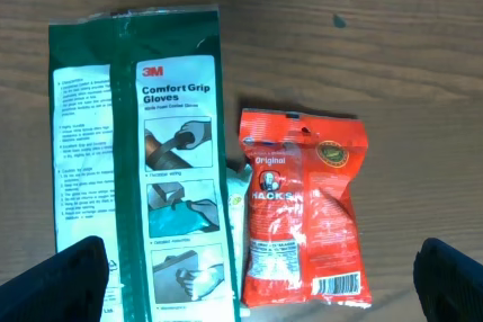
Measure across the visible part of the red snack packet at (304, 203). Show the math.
True size ≈ 15.3 cm
Edge pixels: (303, 114), (307, 299)
Size in pixels = sqrt((307 - 303)^2 + (299 - 114)^2) = 185 px
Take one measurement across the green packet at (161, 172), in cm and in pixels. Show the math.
True size ≈ 13.1 cm
Edge pixels: (54, 181), (225, 167)
Size in pixels = sqrt((225 - 54)^2 + (181 - 167)^2) = 172 px
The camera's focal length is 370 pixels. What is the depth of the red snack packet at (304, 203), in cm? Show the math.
Distance from the camera = focal length * true size / size in pixels = 370 * 15.3 / 185 = 30.6 cm
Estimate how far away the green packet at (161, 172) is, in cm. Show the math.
Distance from the camera = focal length * true size / size in pixels = 370 * 13.1 / 172 = 28.2 cm
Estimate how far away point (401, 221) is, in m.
0.347
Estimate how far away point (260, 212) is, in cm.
29.0
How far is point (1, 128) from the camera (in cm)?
28.4
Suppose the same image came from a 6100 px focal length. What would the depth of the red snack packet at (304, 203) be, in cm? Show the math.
Distance from the camera = focal length * true size / size in pixels = 6100 * 15.3 / 185 = 504.5 cm
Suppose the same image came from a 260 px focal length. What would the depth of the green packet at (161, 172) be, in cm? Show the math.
Distance from the camera = focal length * true size / size in pixels = 260 * 13.1 / 172 = 19.8 cm
